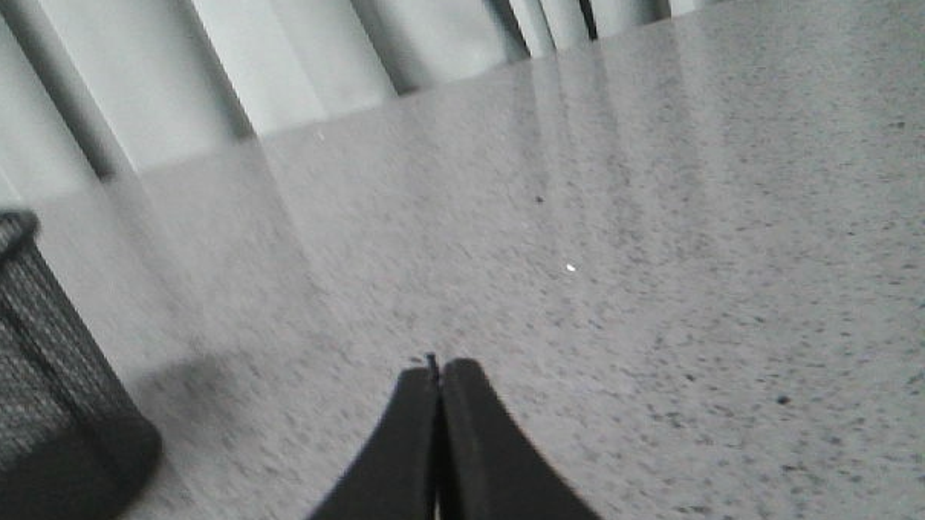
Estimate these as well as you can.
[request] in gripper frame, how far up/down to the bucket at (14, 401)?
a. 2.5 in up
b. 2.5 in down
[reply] b
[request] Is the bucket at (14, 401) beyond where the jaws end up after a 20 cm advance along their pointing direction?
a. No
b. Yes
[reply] a
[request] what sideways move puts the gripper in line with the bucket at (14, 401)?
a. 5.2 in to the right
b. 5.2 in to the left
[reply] b
